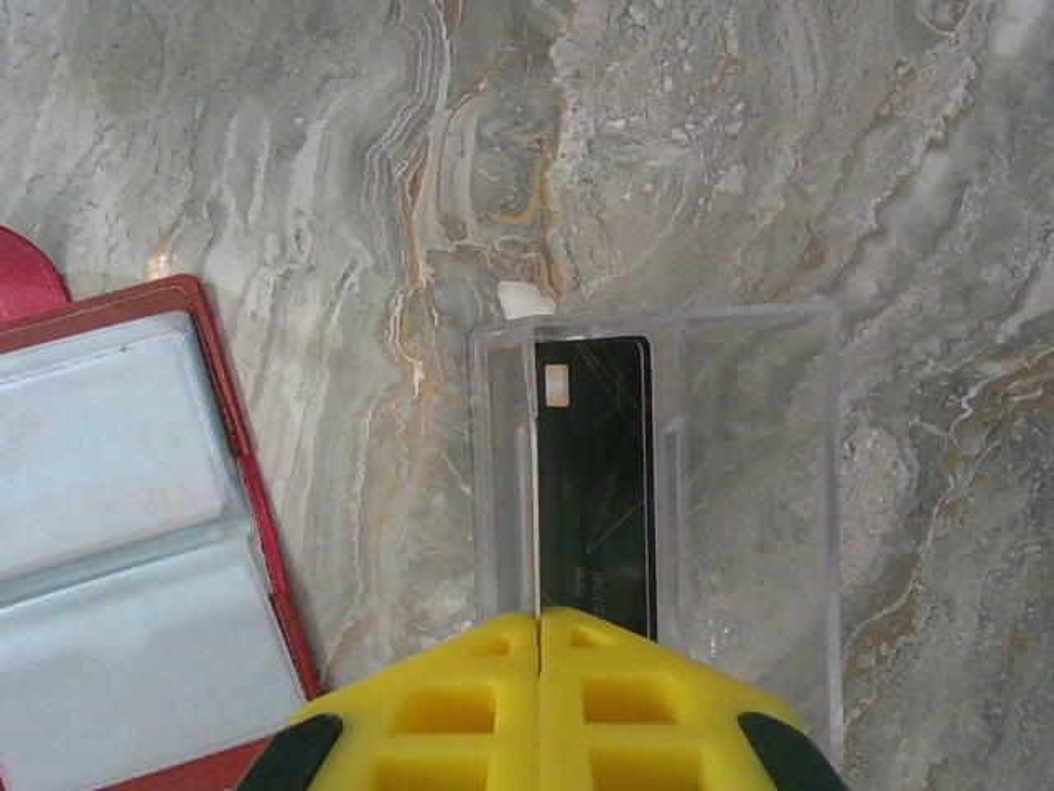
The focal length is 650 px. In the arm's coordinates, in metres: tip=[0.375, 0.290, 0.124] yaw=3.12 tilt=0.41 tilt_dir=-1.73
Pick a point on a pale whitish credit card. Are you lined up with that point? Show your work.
Pale whitish credit card: at (111, 460)
Going straight down, the gripper lands at: (514, 499)
Gap right in the picture: about -0.119 m
Gap up in the picture: about 0.015 m
Picture right, in the arm's axes = (cos(yaw), sin(yaw)) = (cos(3.12), sin(3.12)) = (-1.000, 0.022)
Picture up, in the arm's axes = (-sin(yaw), cos(yaw)) = (-0.022, -1.000)
Move = gap right * picture right + gap up * picture up = -0.119 * (-1.000, 0.022) + 0.015 * (-0.022, -1.000) = (0.119, -0.018) m
New position = tip + move = (0.375, 0.290) + (0.119, -0.018) = (0.494, 0.272) m
Distance to move = sqrt(0.119^2 + (-0.018)^2) = 0.120 m
Lined up (within 0.02 m)? 0.120 >= 0.02, so no
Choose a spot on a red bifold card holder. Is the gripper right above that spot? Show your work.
Red bifold card holder: at (155, 659)
Going straight down, the gripper lands at: (514, 499)
Gap right in the picture: about -0.112 m
Gap up in the picture: about -0.047 m
Picture right, in the arm's axes = (cos(yaw), sin(yaw)) = (cos(3.12), sin(3.12)) = (-1.000, 0.022)
Picture up, in the arm's axes = (-sin(yaw), cos(yaw)) = (-0.022, -1.000)
Move = gap right * picture right + gap up * picture up = -0.112 * (-1.000, 0.022) + (-0.047) * (-0.022, -1.000) = (0.113, 0.045) m
New position = tip + move = (0.375, 0.290) + (0.113, 0.045) = (0.488, 0.335) m
Distance to move = sqrt(0.113^2 + 0.045^2) = 0.122 m
Lined up (within 0.02 m)? 0.122 >= 0.02, so no
